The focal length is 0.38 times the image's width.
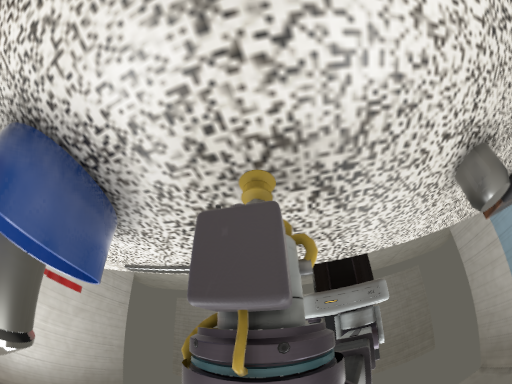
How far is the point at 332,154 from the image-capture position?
11.2 centimetres

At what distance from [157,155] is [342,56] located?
0.378 ft

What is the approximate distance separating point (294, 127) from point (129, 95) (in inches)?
3.52

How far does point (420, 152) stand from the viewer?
10.7cm

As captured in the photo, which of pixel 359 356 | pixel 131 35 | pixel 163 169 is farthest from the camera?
pixel 359 356

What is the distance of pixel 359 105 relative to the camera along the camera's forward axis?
0.085 metres

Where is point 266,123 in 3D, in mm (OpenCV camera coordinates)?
(5, -35, 96)

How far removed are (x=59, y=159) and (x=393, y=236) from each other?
36.7 cm

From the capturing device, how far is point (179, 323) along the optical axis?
578.1 cm

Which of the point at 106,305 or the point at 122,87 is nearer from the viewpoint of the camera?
the point at 122,87

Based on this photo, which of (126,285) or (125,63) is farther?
(126,285)

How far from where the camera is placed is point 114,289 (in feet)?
10.143

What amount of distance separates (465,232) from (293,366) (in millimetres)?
4464

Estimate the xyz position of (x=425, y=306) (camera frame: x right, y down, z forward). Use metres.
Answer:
(5.670, 3.830, 3.907)

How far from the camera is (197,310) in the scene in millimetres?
6030

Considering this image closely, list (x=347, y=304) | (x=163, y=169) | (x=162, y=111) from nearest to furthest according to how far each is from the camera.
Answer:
(x=162, y=111)
(x=163, y=169)
(x=347, y=304)

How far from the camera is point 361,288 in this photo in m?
0.564

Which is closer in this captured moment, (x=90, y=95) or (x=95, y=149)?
(x=90, y=95)

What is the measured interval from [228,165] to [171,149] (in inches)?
1.44

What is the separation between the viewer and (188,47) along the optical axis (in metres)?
0.063

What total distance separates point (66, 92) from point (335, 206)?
21.3 centimetres

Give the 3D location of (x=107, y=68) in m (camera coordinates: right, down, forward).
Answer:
(-0.073, -0.061, 0.062)

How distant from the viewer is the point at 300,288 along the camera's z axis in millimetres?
77
